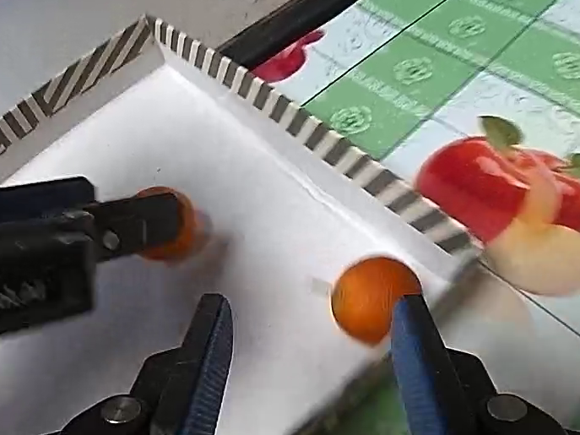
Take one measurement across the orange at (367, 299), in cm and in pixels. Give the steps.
Physical size: about 3.0 cm
Endpoints: (343, 330), (398, 262)
Size in the image = sqrt((398 - 343)^2 + (330 - 262)^2) = 87 px
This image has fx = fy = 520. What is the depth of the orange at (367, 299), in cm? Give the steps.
Distance = focal length * physical size / size in the image = 520 * 3.0 / 87 = 17.9 cm
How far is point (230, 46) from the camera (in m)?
0.320
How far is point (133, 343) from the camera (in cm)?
19.8
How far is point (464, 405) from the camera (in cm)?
7.7
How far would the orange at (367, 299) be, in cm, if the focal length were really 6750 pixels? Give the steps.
Distance = focal length * physical size / size in the image = 6750 * 3.0 / 87 = 232.8 cm
